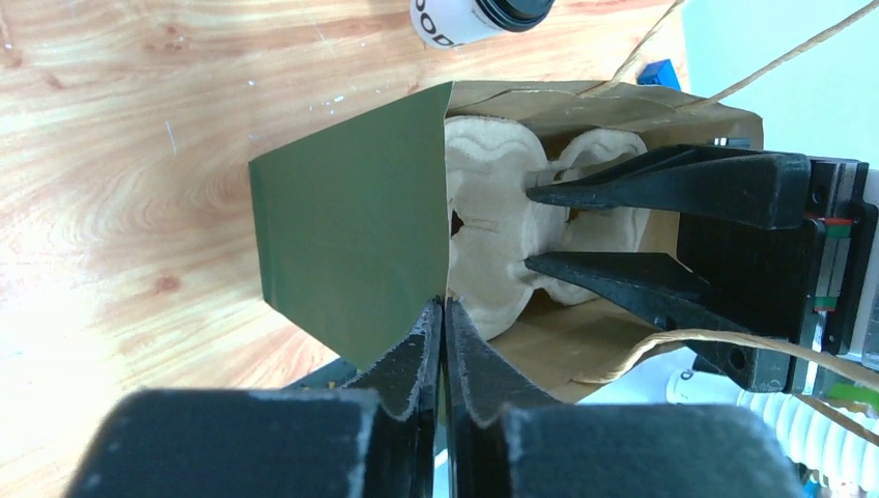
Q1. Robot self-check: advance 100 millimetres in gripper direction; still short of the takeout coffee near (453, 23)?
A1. Yes

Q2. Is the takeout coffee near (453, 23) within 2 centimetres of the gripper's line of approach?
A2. No

